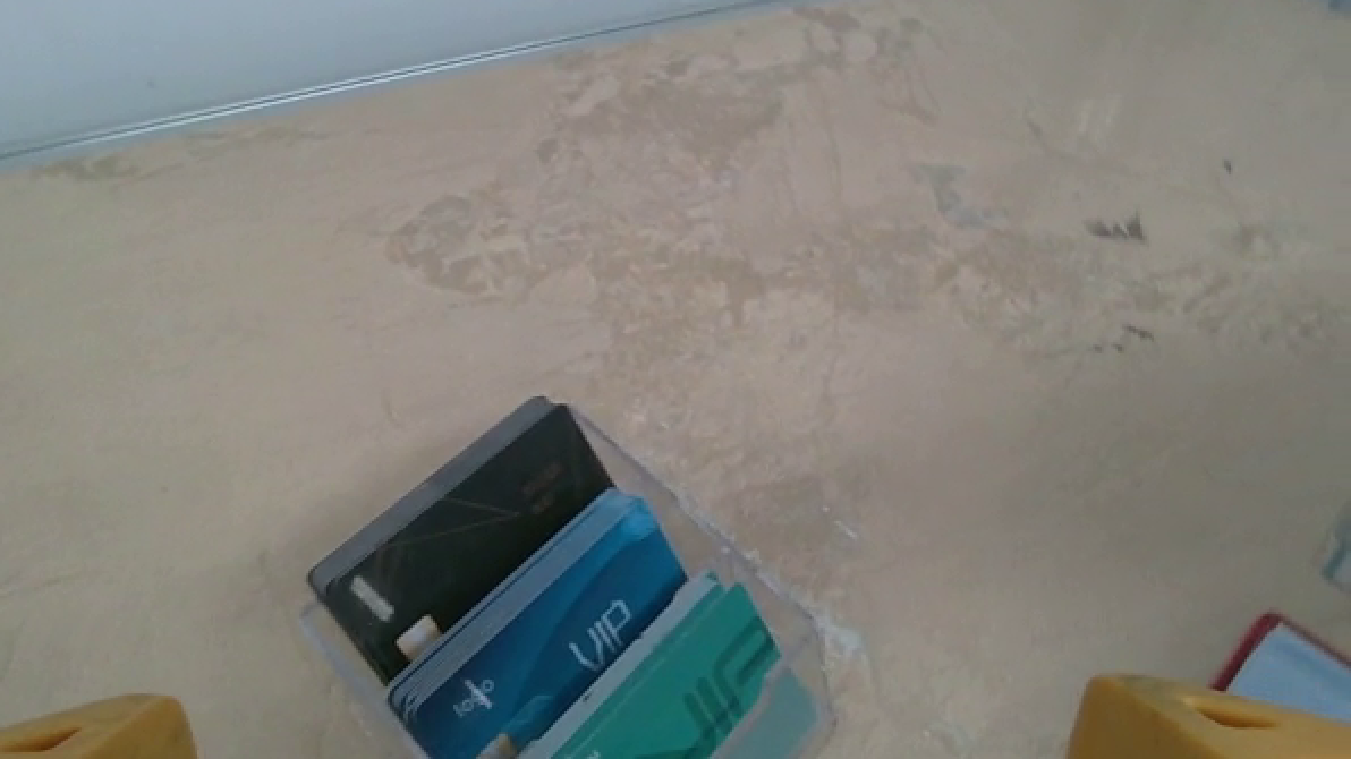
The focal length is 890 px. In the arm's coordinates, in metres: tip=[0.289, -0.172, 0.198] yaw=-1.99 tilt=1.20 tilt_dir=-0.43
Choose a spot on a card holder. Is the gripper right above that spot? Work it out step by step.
Card holder: at (1288, 653)
Where the gripper would land: below the image
Gap right in the image ≈ 0.229 m
Gap up in the image ≈ 0.100 m
Image right, in the arm's axes = (cos(yaw), sin(yaw)) = (cos(-1.99), sin(-1.99)) = (-0.407, -0.913)
Image up, in the arm's axes = (-sin(yaw), cos(yaw)) = (0.913, -0.407)
Move = gap right * image right + gap up * image up = 0.229 * (-0.407, -0.913) + 0.100 * (0.913, -0.407) = (-0.002, -0.250) m
Goal = tip + move = (0.289, -0.172) + (-0.002, -0.250) = (0.287, -0.422) m
Distance to move = sqrt((-0.002)^2 + (-0.250)^2) = 0.250 m
Lined up (within 0.02 m)? 0.250 >= 0.02, so no
